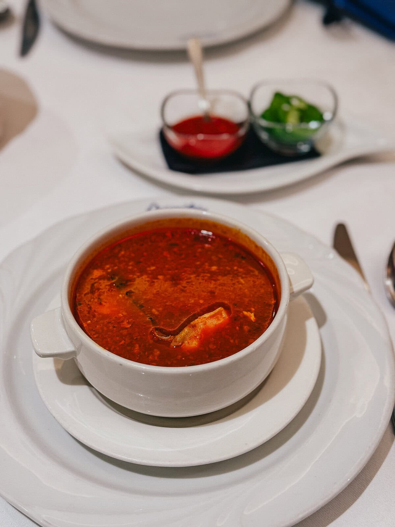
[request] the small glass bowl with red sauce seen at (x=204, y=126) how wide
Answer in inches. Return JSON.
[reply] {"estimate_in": 2.8}
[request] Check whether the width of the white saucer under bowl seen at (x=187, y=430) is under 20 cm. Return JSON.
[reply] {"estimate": true}
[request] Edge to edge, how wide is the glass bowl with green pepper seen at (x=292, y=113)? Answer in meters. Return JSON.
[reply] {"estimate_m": 0.070}
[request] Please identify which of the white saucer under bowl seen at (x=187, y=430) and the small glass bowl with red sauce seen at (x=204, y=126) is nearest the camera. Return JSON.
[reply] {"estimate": "white saucer under bowl"}
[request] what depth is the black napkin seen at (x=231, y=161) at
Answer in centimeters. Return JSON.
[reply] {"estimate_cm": 58.1}
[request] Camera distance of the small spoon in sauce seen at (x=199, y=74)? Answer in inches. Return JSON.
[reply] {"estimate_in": 24.7}
